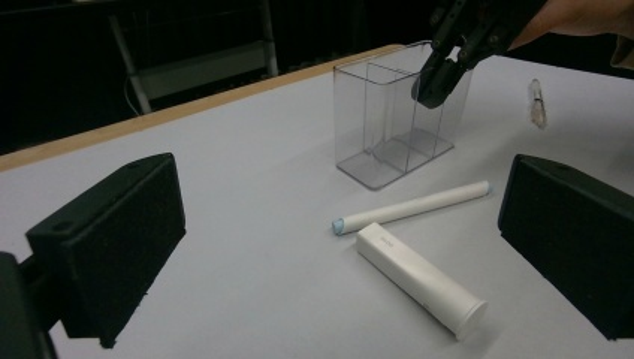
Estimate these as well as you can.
Turned a quarter turn clockwise, would the white tube located at (452, 304) sit above the white marker located at (350, 223) in the picture? no
If one arm comes in from the left edge of the photo and another from the right, which arm is farther from the white tube located at (452, 304), left or right? left
